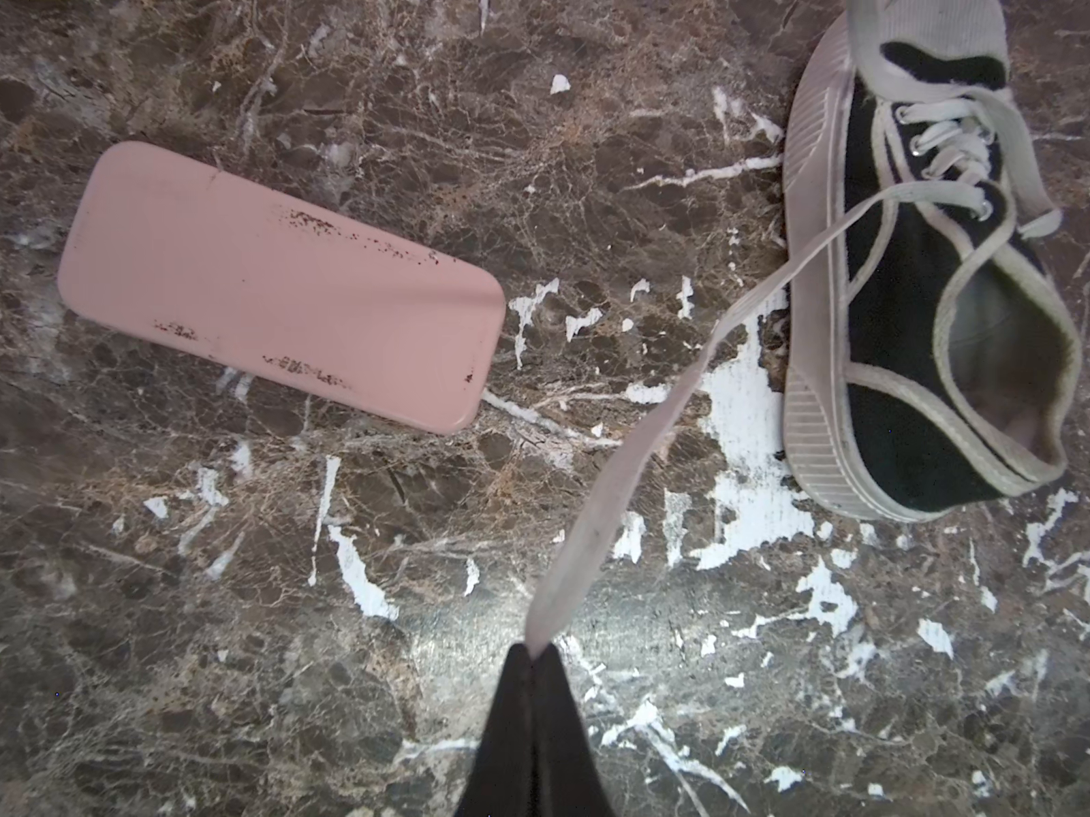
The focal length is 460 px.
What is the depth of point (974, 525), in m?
0.256
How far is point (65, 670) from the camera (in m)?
0.197
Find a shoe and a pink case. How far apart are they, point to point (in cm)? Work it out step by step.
Shoe: pixel (935, 361), depth ≈ 17.5 cm
Pink case: pixel (208, 265), depth ≈ 17.6 cm
Offset across the image ≈ 28.1 cm
Depth offset = 17.6 - 17.5 = 0.1 cm
Distance = √(offset across the image² + depth offset²) = √(28.1² + 0.1²) = 28.1 cm
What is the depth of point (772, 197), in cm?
24.2
